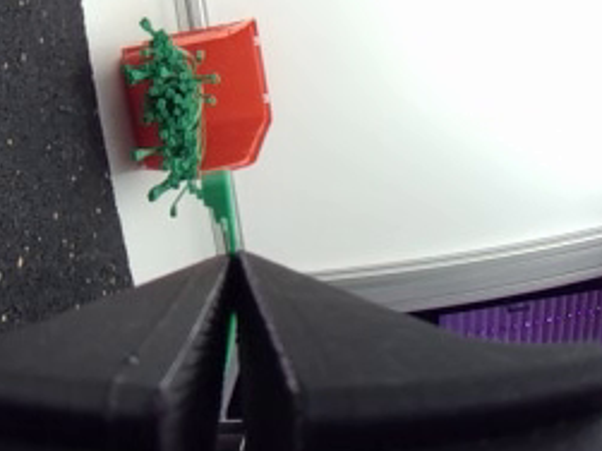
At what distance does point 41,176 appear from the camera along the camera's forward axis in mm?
350

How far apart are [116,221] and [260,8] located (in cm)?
46.3

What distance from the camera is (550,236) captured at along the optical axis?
0.877m

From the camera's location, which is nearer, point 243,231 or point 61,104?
point 61,104

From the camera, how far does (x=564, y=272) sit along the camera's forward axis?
86.6cm

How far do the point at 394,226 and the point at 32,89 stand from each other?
651 millimetres

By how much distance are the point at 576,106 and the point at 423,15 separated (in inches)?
11.90

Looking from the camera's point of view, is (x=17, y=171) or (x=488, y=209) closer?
(x=17, y=171)

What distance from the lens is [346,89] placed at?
81.5 centimetres

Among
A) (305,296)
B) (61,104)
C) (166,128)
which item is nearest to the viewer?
(305,296)

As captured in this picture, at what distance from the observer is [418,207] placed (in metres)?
0.872

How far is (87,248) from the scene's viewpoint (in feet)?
1.360

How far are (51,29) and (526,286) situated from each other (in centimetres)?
81.4

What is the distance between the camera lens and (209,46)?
665mm

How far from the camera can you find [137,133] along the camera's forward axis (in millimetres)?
529

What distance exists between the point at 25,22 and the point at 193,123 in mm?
174

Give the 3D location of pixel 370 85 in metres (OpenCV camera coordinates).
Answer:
(0.109, -0.212, 0.811)

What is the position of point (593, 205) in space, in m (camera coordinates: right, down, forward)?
(0.512, -0.013, 0.857)

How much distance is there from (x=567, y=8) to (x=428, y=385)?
0.893 meters

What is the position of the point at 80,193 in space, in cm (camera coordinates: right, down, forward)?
(-17.4, -2.2, 40.6)

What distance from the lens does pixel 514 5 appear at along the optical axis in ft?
2.478

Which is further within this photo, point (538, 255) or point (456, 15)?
point (538, 255)

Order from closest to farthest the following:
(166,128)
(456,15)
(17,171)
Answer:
(17,171)
(166,128)
(456,15)
